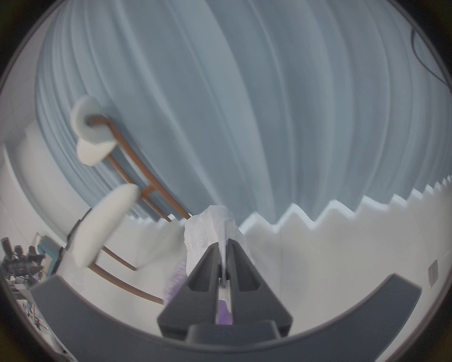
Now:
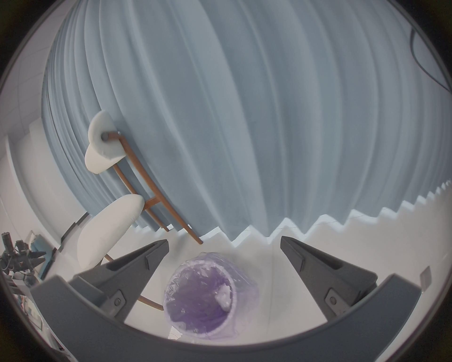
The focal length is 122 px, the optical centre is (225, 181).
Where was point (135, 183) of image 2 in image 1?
[131, 173]
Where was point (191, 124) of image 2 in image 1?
[183, 99]
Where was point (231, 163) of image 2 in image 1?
[232, 143]
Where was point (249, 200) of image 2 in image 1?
[253, 184]
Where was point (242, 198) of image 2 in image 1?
[246, 182]
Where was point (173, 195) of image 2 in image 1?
[170, 182]
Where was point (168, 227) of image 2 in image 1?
[169, 217]
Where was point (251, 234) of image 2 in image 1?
[256, 222]
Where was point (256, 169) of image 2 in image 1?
[262, 146]
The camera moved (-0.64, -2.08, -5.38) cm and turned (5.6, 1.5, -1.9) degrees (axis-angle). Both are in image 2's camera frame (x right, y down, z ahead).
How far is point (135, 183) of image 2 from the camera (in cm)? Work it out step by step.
Same point in image 1: (131, 173)
Lens distortion: too large to triangulate
Depth ≈ 64.7 cm
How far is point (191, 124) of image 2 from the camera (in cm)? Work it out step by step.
Same point in image 1: (183, 99)
Lens distortion: too large to triangulate
Depth ≈ 35.1 cm
